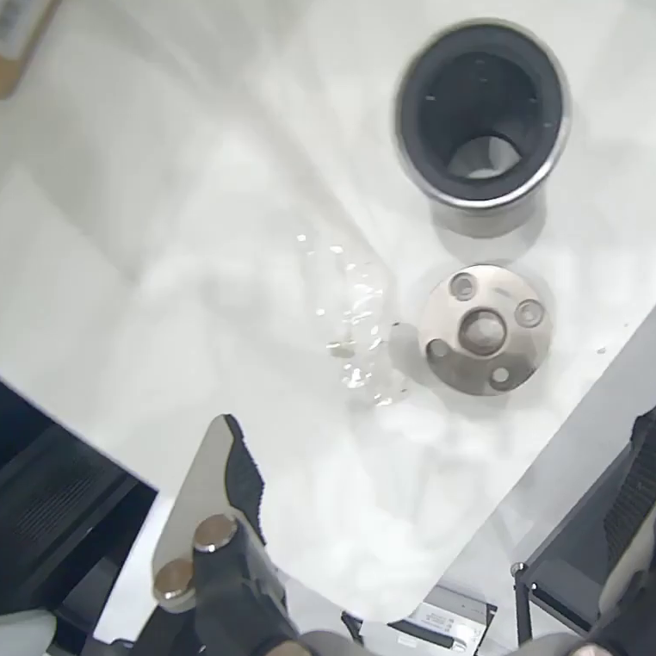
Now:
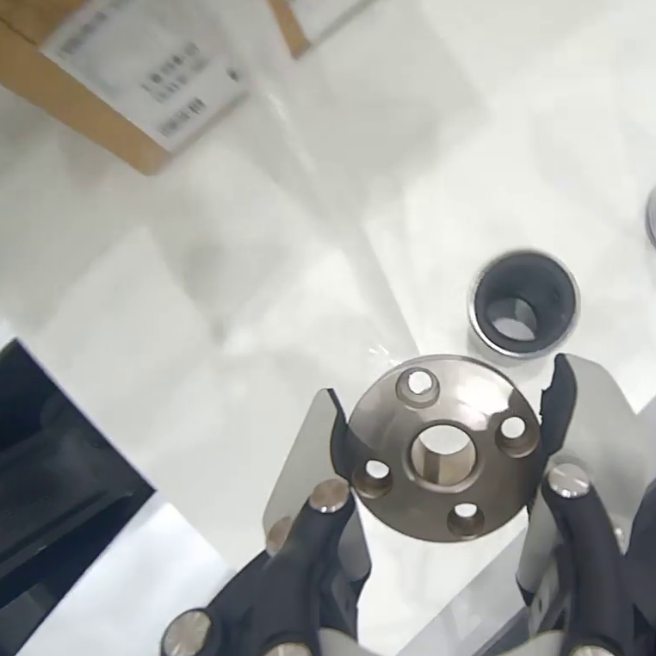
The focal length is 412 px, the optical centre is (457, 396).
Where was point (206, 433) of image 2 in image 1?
[155, 395]
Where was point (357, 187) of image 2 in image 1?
[240, 29]
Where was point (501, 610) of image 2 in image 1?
[553, 510]
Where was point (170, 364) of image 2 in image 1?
[93, 323]
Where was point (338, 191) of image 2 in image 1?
[218, 43]
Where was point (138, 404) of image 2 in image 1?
[76, 376]
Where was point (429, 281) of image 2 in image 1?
[363, 139]
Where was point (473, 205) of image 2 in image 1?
[401, 10]
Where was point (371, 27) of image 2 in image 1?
out of view
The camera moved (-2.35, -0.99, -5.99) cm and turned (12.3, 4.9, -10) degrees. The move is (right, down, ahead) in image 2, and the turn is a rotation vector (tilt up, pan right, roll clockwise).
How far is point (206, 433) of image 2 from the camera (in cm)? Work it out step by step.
Same point in image 1: (155, 395)
Lens distortion: small
Corrected for the turn = (155, 395) rotated by (-12.3, -4.9, 10) degrees = (91, 427)
Parallax in x = 91 - 206 = -115 px
Pixels from centre = 91 - 457 = -366 px
Depth = (focal length * move right - pixels from centre * move ahead) / parallax = (412 * (-2.35) - (-366) * (-5.99)) / (-115) = (-968.2 - 2192.34) / (-115) = -3160.54 / (-115) = 27.5 cm
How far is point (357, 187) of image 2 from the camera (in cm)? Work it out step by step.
Same point in image 1: (240, 29)
Lens distortion: too large to triangulate
Estimated depth ~ 26.2 cm
